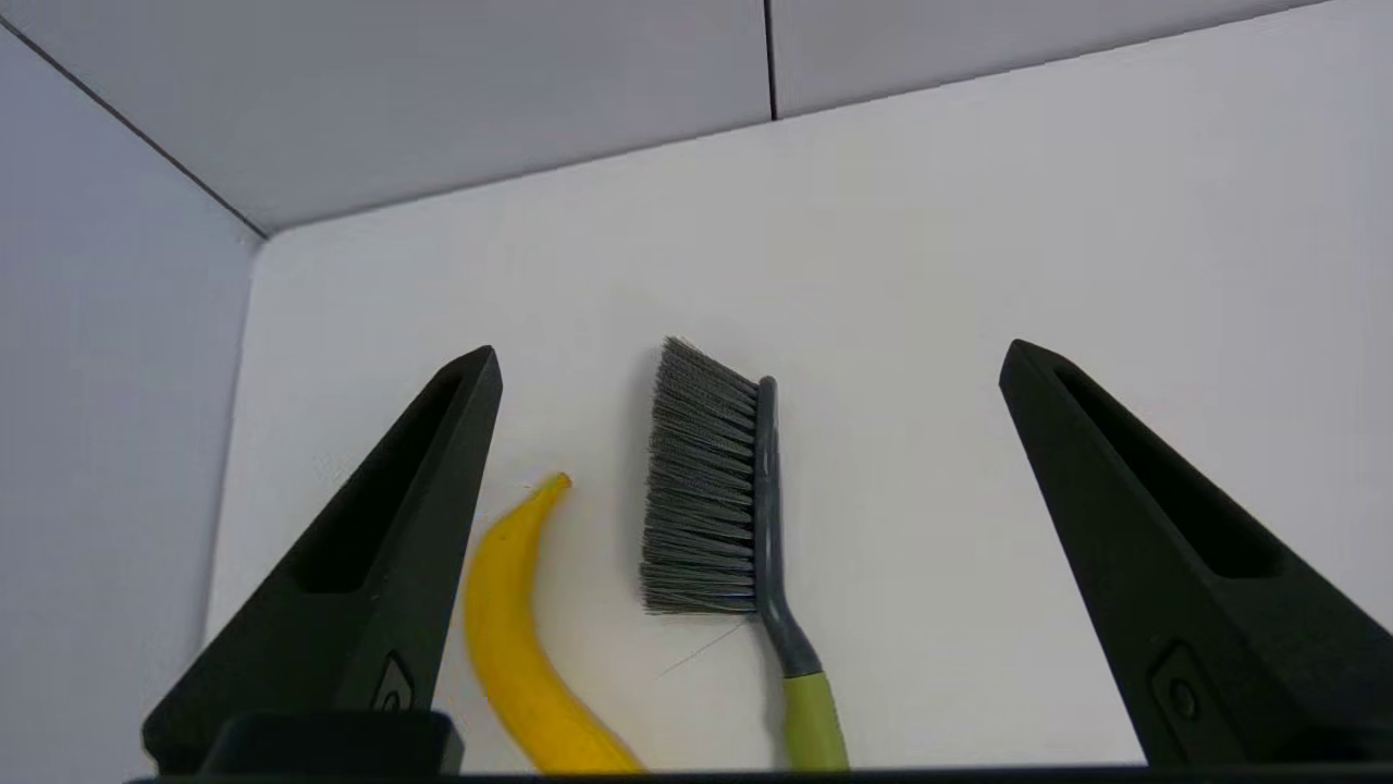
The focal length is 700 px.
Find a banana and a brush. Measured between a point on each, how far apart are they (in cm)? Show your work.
Banana: pixel (568, 744), depth: about 34.3 cm
Brush: pixel (713, 526), depth: about 36.7 cm
Gap in the image plane: about 12.5 cm
Depth gap = 36.7 - 34.3 = 2.4 cm
Straight-line distance = sqrt(gap in the image plane^2 + depth gap^2) = sqrt(12.5^2 + 2.4^2) = 12.7 cm
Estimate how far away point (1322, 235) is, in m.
0.42
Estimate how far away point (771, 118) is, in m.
0.52
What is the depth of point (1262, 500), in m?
0.36
